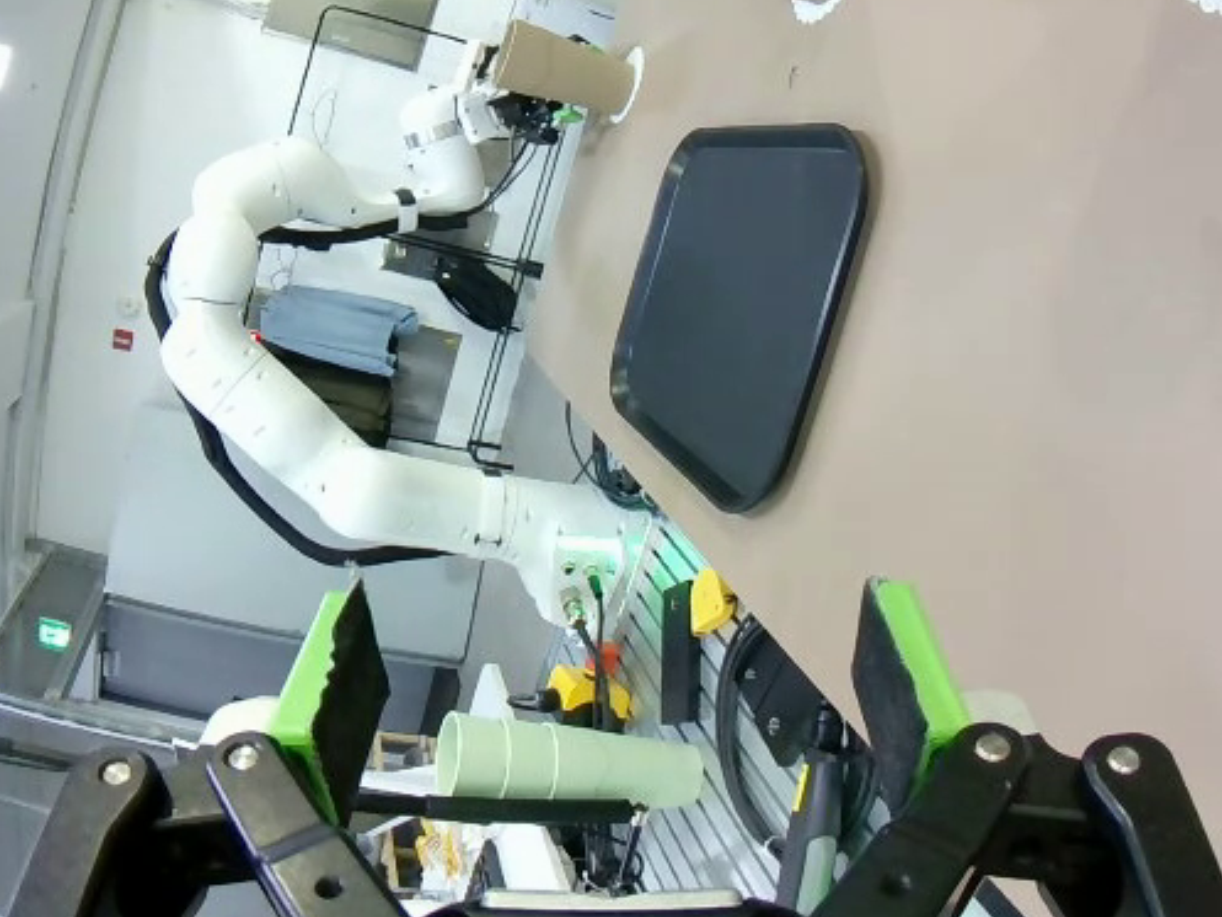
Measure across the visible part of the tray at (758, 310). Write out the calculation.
Actual span ~ 26.5 cm
Opposite edges: (687, 477), (788, 125)
Span in the image = sqrt((788 - 687)**2 + (477 - 125)**2) = 366 px
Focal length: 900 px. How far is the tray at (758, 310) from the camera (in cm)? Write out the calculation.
Depth = focal length * actual span / span in the image = 900 * 26.5 / 366 = 65.2 cm
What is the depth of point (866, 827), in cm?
58.1
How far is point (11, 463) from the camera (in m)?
3.785
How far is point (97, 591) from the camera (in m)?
4.140
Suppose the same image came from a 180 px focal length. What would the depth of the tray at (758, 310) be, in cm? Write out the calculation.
Depth = focal length * actual span / span in the image = 180 * 26.5 / 366 = 13.0 cm
